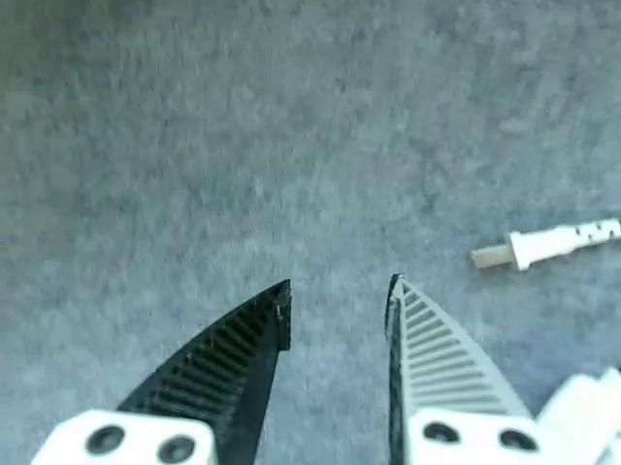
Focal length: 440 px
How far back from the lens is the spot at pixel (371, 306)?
around 20.1cm
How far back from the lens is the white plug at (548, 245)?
around 16.7cm
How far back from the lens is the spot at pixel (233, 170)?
around 21.4cm
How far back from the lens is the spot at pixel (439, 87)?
around 18.5cm
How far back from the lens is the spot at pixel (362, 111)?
around 19.4cm
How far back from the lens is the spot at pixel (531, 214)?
around 18.1cm
